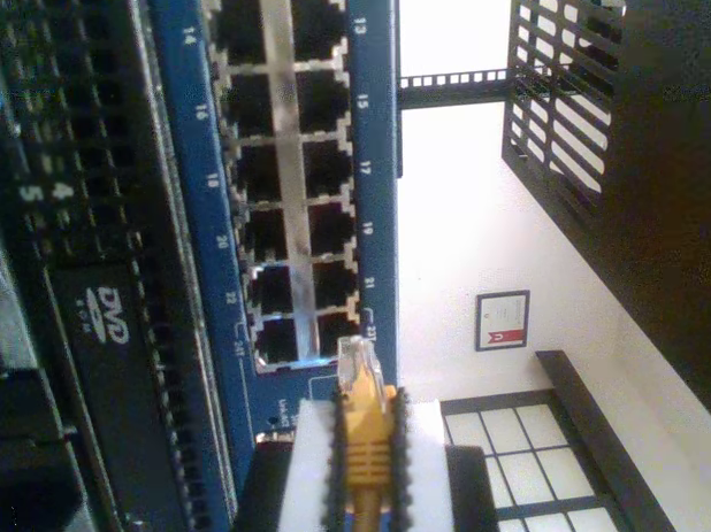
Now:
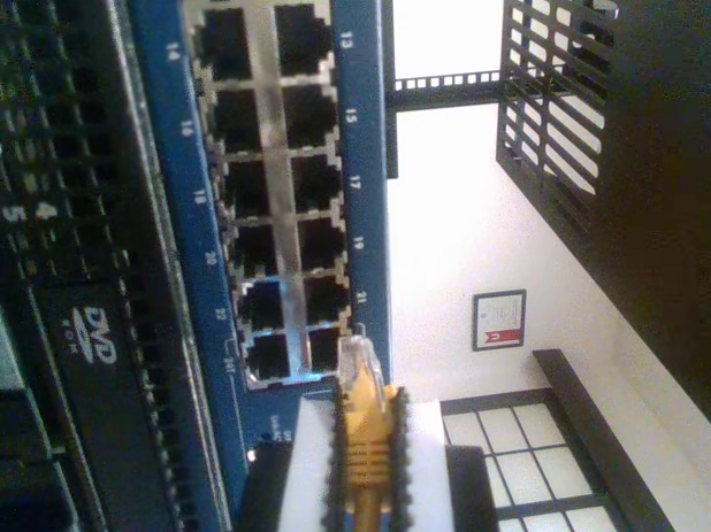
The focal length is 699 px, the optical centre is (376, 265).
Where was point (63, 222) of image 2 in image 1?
[79, 203]
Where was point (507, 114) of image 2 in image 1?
[514, 111]
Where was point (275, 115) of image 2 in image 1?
[288, 100]
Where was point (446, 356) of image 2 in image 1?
[449, 356]
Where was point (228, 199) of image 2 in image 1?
[240, 183]
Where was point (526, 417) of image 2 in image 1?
[528, 418]
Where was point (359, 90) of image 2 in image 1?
[371, 75]
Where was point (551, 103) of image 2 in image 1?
[558, 101]
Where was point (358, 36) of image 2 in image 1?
[371, 21]
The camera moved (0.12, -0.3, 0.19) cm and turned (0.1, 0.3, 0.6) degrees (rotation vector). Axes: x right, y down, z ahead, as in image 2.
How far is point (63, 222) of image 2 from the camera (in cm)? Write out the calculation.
Same point in image 1: (79, 203)
Lens distortion: small
Without the rotation = (79, 203) rotated by (-0.1, -0.3, -0.6) degrees = (74, 207)
Parallax in y = 207 - 222 = -15 px
Pixels from centre = 207 - 265 = -58 px
Depth = (focal length * move down - pixels from centre * move ahead) / parallax = (699 * (-0.3) - (-58) * 0.19) / (-15) = (-209.7 - (-11.02)) / (-15) = -198.68 / (-15) = 13.2 cm
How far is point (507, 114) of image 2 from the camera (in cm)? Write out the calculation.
Same point in image 1: (514, 111)
Lens distortion: small
Without the rotation = (514, 111) rotated by (-0.1, -0.3, -0.6) degrees = (509, 111)
Parallax in y = 111 - 114 = -3 px, too small to triangulate
Depth by eye: about 61.6 cm
